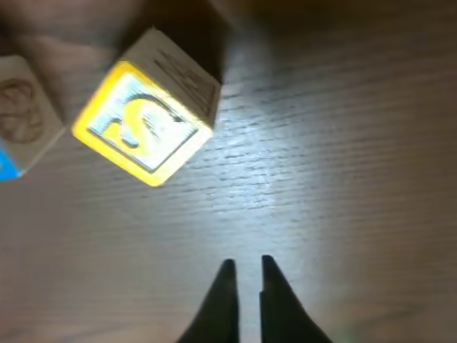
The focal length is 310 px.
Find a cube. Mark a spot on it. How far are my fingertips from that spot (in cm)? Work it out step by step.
Where the fingertips would meet: at (239, 283), depth ~ 9.5 cm
Cube: at (145, 123), depth ~ 7.7 cm
Forward = object depth - fingertip depth = 7.7 - 9.5 = -1.8 cm
Right of the fingertips ~ -2.4 cm
Down from the fingertips ~ -4.6 cm
Distance = sqrt(forward**2 + right**2 + down**2) = sqrt((-1.8)**2 + (-2.4)**2 + (-4.6)**2) = 5.5 cm
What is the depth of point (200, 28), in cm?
9.7
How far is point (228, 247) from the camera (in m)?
0.162
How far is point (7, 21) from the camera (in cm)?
9.8
